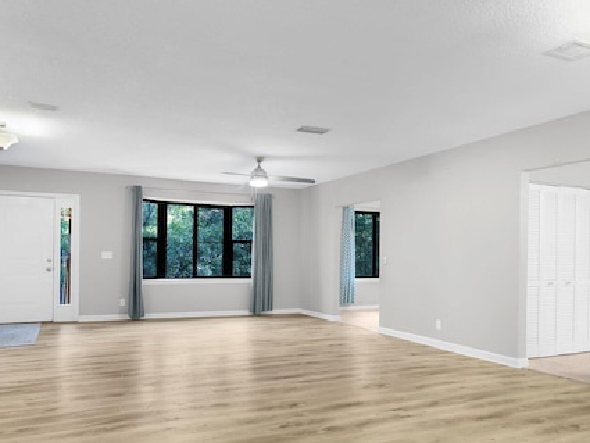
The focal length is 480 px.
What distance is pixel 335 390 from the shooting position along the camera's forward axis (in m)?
4.13

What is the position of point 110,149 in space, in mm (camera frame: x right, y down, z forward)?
(-2563, -989, 6585)

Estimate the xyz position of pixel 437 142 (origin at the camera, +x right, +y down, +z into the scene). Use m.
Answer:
(1.75, -0.96, 6.09)

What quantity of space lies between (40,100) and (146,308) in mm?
5026

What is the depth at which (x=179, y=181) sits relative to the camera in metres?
9.02

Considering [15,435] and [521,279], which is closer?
[15,435]

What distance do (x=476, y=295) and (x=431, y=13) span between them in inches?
152

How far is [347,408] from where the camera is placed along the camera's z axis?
3.62 metres

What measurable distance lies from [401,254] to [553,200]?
6.85 ft

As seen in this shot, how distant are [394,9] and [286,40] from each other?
76 centimetres

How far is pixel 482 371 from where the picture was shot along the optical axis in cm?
502

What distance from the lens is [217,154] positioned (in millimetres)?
6840

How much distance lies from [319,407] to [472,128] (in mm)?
3542

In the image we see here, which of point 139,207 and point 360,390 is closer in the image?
point 360,390

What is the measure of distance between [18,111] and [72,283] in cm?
408

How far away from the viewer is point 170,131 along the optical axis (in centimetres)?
562

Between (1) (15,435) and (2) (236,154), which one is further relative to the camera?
(2) (236,154)

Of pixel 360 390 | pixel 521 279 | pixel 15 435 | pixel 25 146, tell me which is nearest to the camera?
pixel 15 435

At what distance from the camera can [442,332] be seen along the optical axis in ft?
20.7

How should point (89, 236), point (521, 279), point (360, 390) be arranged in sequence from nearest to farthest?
point (360, 390)
point (521, 279)
point (89, 236)

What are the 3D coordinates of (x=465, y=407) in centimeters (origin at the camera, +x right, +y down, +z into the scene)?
(134, 147, 374)

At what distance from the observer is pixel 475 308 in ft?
19.2

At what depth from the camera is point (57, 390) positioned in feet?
13.0
